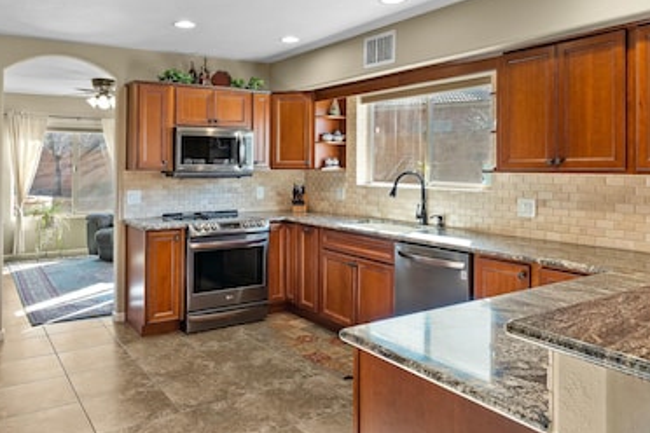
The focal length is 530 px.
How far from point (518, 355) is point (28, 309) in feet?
16.7

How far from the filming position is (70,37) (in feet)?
13.9

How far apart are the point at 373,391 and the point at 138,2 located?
2.94 metres

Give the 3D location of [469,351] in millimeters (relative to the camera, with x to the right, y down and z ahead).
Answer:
(364, 341, 1434)

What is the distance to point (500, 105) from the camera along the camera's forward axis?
3.43m

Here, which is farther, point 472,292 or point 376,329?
point 472,292

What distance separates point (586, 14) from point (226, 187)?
138 inches

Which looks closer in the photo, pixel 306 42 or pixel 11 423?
pixel 11 423

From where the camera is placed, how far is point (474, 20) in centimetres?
337

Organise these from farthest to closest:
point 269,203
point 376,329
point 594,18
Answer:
point 269,203 → point 594,18 → point 376,329

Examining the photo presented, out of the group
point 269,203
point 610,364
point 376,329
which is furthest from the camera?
point 269,203

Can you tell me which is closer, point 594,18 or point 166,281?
point 594,18

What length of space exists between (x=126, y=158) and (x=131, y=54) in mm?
961

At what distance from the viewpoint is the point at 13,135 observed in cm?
758

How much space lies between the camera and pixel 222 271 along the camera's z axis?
4607 mm

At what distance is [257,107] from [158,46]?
108cm

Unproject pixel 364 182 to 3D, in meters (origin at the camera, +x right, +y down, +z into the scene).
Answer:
(0.36, -0.34, 5.11)

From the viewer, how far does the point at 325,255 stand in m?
4.68

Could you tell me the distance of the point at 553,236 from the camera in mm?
3565

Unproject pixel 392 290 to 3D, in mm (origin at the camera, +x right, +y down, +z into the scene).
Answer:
(476, 528, 3998)

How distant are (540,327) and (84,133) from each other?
8.62 m

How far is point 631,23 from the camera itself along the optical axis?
9.01ft

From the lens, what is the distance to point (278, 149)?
5206 millimetres
